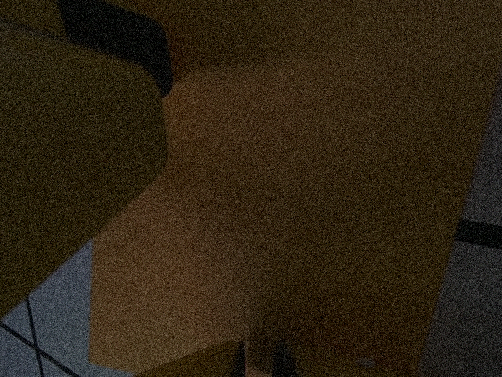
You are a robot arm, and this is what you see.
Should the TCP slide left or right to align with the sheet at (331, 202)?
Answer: right
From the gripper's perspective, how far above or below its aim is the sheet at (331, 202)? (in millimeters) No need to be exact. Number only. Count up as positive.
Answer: 43
